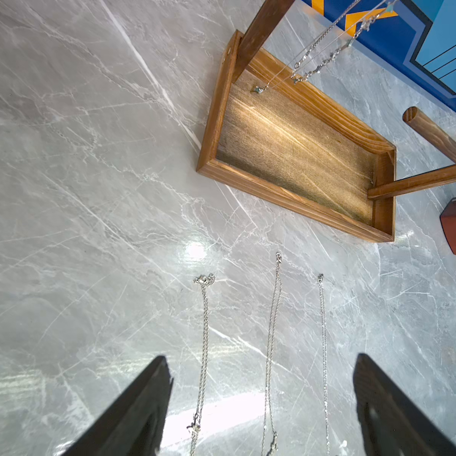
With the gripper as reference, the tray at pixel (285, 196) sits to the right.
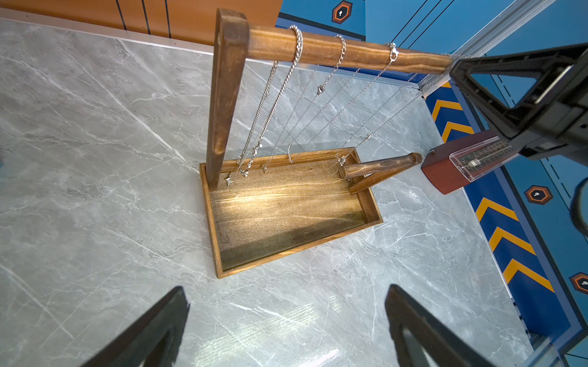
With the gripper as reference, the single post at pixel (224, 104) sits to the left.
